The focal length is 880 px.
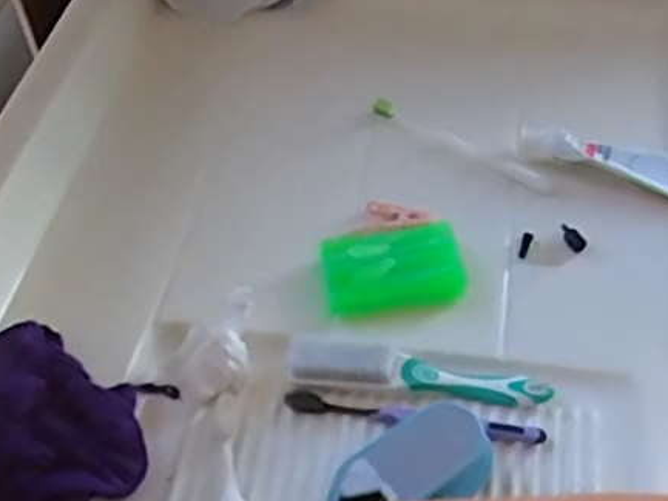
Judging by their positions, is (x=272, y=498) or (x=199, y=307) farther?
(x=199, y=307)

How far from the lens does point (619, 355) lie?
2.087ft

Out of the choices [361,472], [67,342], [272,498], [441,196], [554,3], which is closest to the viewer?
[361,472]

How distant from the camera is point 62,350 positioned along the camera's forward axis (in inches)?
25.40

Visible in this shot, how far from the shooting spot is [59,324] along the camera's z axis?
68.4 cm

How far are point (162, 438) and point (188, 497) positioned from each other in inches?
2.33

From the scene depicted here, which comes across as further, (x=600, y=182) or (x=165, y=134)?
(x=165, y=134)

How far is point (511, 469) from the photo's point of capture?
0.60 m

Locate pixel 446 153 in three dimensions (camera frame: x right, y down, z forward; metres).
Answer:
(0.100, -0.085, 0.777)

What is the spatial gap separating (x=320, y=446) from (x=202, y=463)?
8.0 centimetres

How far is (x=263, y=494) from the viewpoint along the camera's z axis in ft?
1.93

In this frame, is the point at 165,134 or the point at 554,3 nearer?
the point at 165,134

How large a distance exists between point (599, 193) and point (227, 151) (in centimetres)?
32.7

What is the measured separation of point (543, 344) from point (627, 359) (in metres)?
0.06

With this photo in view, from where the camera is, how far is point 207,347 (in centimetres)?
63.1

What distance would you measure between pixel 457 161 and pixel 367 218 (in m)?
0.10

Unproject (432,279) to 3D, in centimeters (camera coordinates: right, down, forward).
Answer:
(7.5, 2.3, 66.3)

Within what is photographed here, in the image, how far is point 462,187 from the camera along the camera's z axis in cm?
75.5

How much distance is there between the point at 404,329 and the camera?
25.75 inches

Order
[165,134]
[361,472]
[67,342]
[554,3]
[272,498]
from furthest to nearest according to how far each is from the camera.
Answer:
[554,3] > [165,134] > [67,342] > [272,498] > [361,472]

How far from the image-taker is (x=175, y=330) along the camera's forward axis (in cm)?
67.6

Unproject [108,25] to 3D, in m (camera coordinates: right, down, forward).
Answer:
(-0.218, -0.219, 0.888)

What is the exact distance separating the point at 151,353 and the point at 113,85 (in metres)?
0.31
